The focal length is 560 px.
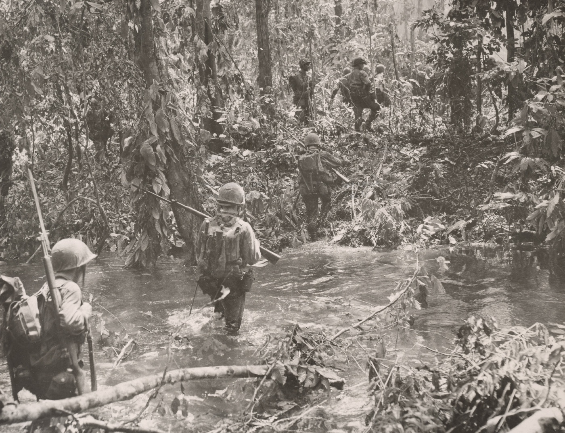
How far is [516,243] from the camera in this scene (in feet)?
33.3

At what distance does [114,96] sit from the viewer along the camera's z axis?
964cm

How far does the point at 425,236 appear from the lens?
8.23 meters

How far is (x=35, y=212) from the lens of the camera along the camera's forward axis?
11375 millimetres

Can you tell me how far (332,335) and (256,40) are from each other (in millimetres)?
15025

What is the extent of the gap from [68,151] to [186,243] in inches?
101

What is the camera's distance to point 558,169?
777cm

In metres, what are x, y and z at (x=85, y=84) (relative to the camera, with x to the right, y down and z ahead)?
(-3.01, -2.02, 8.55)

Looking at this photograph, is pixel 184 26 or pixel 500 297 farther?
pixel 184 26

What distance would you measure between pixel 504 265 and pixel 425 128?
252 inches

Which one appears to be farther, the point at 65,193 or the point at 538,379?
the point at 65,193

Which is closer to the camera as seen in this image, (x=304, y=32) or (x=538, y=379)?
(x=538, y=379)

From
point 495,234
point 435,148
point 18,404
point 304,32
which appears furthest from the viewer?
point 304,32

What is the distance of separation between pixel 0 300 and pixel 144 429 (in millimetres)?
1210

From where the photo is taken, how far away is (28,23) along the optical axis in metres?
7.65

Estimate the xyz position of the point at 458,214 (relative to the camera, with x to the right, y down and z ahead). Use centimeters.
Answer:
(345, -3, 1095)

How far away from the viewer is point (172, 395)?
16.1 ft

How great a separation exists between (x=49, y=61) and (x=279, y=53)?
1016cm

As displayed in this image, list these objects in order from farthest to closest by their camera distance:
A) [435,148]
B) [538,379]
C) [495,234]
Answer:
[435,148] > [495,234] > [538,379]

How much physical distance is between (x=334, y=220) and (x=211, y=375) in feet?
27.8

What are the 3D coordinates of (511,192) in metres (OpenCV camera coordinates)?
(3.84, -0.40, 9.34)

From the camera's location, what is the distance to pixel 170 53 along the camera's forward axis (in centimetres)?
1191

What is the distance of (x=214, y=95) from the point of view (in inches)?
527
